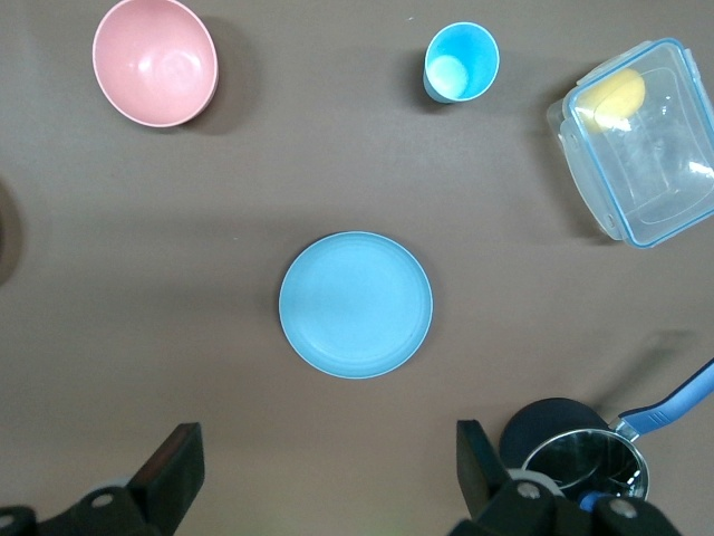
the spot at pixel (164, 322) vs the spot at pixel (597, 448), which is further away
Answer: The spot at pixel (164, 322)
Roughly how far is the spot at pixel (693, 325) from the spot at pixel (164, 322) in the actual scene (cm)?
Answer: About 72.5 centimeters
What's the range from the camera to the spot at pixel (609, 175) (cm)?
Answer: About 50.8 centimeters
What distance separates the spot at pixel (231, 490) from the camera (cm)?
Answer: About 63.0 centimeters
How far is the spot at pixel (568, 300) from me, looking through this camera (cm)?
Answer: About 58.3 centimeters
